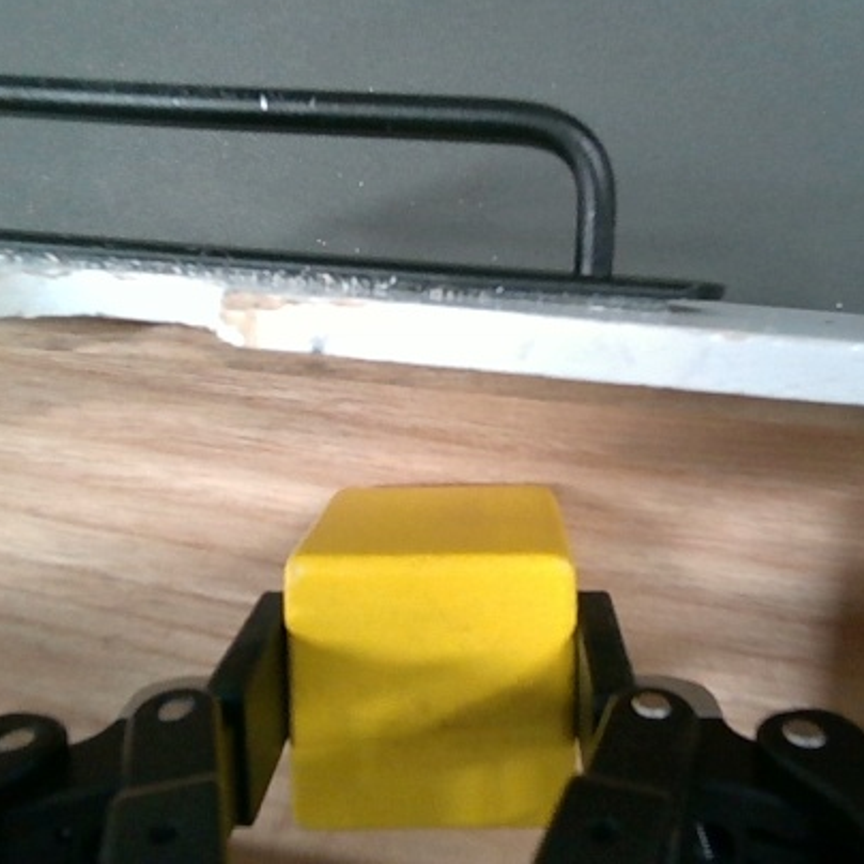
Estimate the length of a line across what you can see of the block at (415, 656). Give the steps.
Physical size ≈ 4.7 cm
Opposite edges: (289, 656), (572, 656)
Size in the image = 572 - 289 = 283 px
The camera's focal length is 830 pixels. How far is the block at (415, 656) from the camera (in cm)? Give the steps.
Depth = focal length * physical size / size in the image = 830 * 4.7 / 283 = 13.8 cm
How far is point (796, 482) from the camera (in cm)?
19.5
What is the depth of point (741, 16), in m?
0.274
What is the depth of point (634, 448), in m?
0.196
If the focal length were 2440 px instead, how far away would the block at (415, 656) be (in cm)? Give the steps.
Depth = focal length * physical size / size in the image = 2440 * 4.7 / 283 = 40.5 cm
